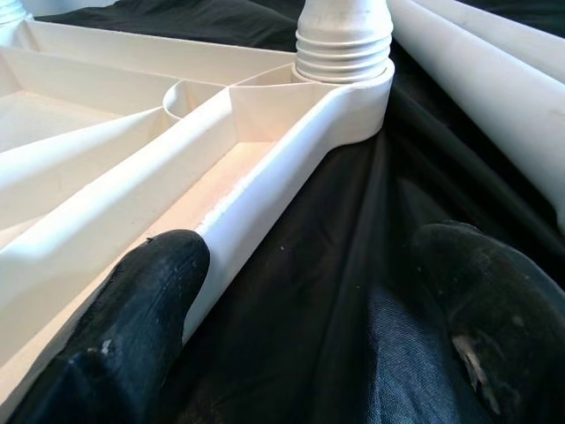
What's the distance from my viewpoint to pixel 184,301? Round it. ~8 cm
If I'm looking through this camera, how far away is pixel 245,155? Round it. ~19 cm
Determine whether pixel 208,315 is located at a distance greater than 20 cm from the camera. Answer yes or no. no
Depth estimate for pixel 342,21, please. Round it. ~16 cm
